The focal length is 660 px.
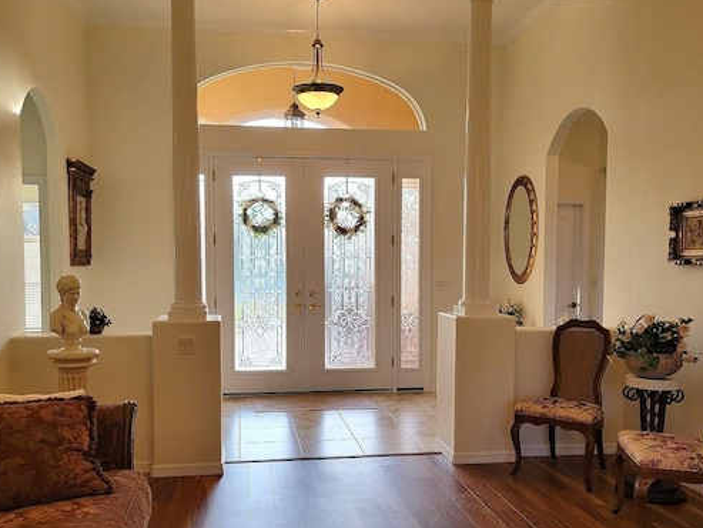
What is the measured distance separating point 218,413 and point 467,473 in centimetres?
169

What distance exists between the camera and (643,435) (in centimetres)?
346

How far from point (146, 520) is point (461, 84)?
557 centimetres

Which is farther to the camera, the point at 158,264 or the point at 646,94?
the point at 158,264

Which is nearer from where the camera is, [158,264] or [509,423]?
[509,423]

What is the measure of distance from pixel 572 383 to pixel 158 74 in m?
4.70

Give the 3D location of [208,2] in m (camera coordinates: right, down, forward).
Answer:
(-1.25, -2.28, 5.88)

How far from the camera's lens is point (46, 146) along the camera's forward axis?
528cm

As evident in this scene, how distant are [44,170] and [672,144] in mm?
4633

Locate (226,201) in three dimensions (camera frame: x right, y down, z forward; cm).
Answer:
(-126, -62, 666)

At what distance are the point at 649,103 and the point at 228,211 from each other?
3902mm

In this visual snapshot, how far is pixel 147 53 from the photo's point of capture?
6434 millimetres

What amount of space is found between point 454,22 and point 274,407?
405 centimetres

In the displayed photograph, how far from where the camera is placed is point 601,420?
4.17m

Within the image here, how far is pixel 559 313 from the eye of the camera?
7261 millimetres

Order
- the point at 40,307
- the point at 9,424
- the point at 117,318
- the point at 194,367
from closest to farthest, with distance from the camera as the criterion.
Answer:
the point at 9,424
the point at 194,367
the point at 40,307
the point at 117,318

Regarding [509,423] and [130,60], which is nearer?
[509,423]

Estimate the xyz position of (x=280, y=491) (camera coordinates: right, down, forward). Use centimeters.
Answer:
(-43, 137, 393)

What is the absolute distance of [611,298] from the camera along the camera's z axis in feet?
16.7

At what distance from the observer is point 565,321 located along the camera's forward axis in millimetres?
4626

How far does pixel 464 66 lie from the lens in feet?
23.0

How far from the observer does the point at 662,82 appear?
4.45 m

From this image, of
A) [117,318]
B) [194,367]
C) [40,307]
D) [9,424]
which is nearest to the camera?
[9,424]
